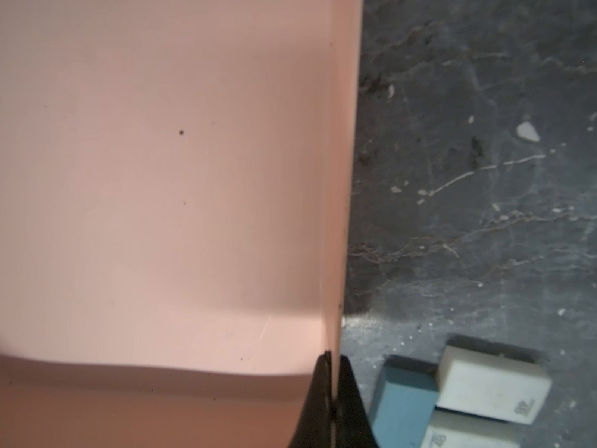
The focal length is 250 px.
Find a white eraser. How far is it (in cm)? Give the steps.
Location: (489, 386)
Endpoints: (486, 416), (499, 357)
Apparent size = sqrt((499 - 486)**2 + (416 - 357)**2) = 60 px
Actual size ~ 2.7 cm
Distance from the camera = focal length * actual size / apparent size = 250 * 2.7 / 60 = 11.2 cm
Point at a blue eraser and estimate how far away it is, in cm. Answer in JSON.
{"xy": [407, 391], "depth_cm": 11.2}
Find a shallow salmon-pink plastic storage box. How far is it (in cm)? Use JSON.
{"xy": [173, 114], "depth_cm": 9.3}
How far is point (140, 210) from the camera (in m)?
0.10
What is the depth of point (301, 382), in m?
0.12
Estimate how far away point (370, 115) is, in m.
0.09
